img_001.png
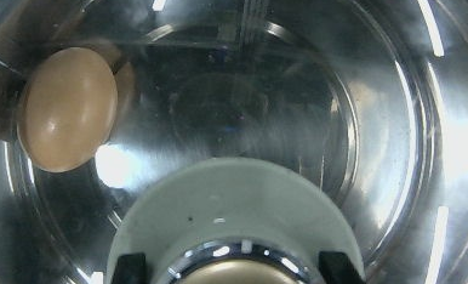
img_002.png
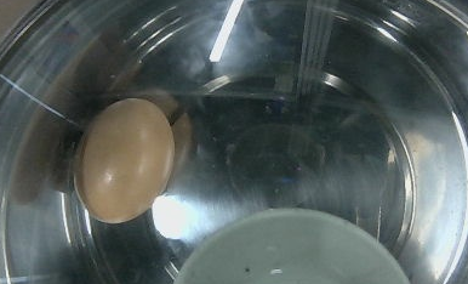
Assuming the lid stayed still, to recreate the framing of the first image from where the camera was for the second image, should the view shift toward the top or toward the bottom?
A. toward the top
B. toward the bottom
B.
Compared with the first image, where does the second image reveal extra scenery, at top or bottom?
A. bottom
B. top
B.
